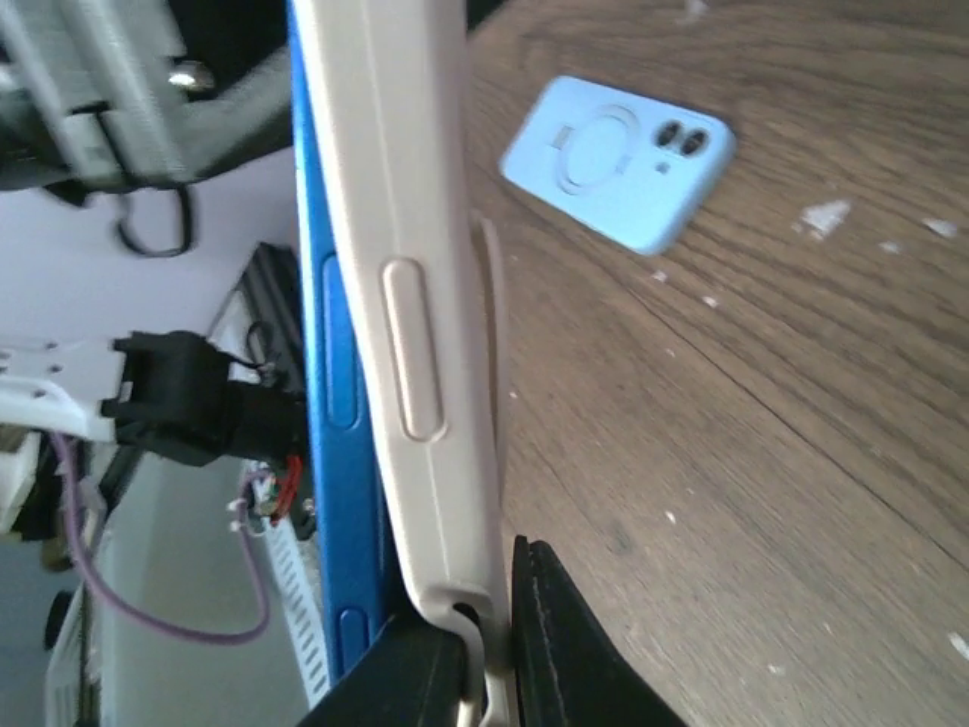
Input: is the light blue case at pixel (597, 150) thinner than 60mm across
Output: no
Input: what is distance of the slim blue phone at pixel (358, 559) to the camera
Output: 66mm
